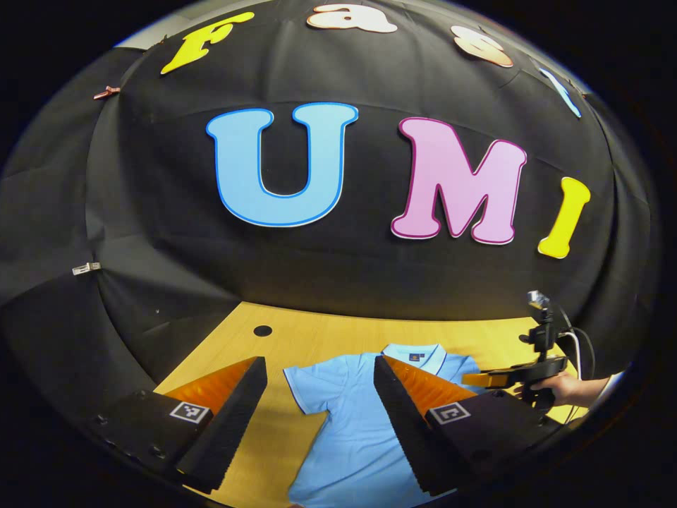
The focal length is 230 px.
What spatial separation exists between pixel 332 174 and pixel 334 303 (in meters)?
0.388

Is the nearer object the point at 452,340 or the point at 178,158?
the point at 178,158

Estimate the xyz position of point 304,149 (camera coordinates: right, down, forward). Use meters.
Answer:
(-0.064, -0.235, 0.401)

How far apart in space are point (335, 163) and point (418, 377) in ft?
1.375

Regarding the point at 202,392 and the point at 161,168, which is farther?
the point at 161,168

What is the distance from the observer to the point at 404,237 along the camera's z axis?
0.482 meters

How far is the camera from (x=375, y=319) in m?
0.660

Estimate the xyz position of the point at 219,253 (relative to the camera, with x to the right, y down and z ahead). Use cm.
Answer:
(-31.2, -0.3, 53.7)

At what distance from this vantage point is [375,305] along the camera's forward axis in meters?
0.610

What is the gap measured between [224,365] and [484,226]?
2.351 feet

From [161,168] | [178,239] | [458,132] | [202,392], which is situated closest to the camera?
[202,392]

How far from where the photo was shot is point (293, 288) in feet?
1.948

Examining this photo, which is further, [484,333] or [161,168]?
[484,333]

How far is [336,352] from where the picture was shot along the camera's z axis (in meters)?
0.517

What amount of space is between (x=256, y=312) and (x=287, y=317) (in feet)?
0.336

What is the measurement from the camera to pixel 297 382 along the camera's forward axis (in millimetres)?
406

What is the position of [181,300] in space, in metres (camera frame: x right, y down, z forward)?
(-0.509, 0.169, 0.592)

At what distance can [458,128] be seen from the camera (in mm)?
360

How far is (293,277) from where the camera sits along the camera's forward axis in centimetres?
57.0

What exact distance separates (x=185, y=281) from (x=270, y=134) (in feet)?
1.785

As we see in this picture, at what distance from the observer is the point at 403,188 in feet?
1.420

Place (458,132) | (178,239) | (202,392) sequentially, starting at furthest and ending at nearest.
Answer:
(178,239) → (458,132) → (202,392)

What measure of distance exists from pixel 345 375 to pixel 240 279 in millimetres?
403
